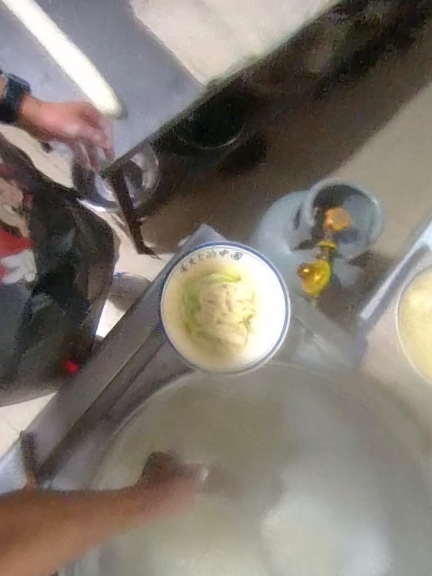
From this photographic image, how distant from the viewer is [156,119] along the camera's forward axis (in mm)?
777

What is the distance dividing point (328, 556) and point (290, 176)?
109.5 centimetres

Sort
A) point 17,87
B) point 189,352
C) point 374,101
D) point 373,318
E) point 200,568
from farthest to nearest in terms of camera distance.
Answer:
point 374,101, point 200,568, point 373,318, point 189,352, point 17,87

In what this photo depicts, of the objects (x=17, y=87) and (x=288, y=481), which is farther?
(x=288, y=481)

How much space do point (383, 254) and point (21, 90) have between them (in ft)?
4.605

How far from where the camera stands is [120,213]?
121.0cm

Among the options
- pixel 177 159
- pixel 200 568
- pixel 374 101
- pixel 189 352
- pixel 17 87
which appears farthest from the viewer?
pixel 177 159

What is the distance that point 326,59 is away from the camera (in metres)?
1.101

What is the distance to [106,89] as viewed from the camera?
0.733 metres

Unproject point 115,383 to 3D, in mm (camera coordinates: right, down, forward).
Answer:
(-188, 176, 725)

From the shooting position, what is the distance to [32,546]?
1.432 feet

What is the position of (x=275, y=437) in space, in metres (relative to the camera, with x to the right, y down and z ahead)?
(0.127, 0.326, 0.897)

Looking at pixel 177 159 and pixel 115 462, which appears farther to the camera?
pixel 177 159

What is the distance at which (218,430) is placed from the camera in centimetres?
90.4

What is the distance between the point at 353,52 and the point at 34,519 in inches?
49.07

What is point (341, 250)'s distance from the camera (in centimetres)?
100.4

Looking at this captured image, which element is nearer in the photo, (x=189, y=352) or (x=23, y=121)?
(x=23, y=121)

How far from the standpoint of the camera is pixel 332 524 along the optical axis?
2.732ft

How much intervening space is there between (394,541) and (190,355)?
536mm

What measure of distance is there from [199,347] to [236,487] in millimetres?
268

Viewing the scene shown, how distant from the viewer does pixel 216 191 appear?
140.8 cm

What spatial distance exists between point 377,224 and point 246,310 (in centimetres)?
43.1

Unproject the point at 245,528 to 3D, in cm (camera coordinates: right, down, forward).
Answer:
(5.7, 49.0, 85.0)
